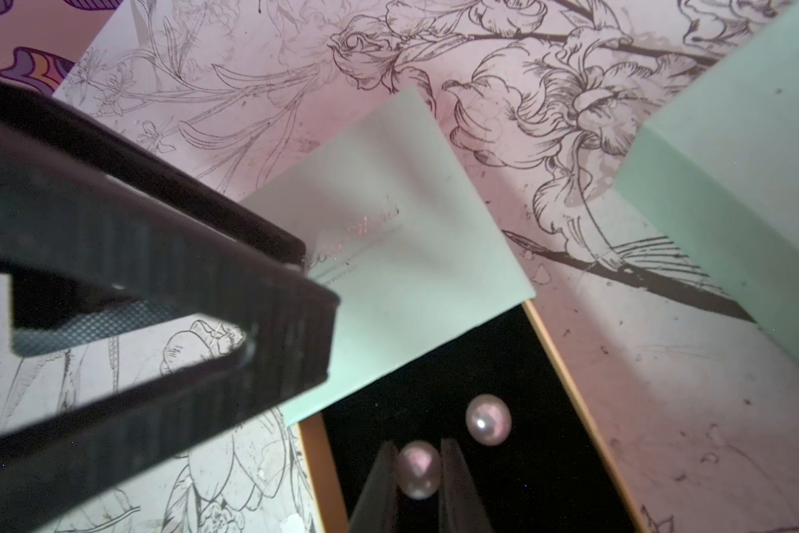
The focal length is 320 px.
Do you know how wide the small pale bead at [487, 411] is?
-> 1.4 cm.
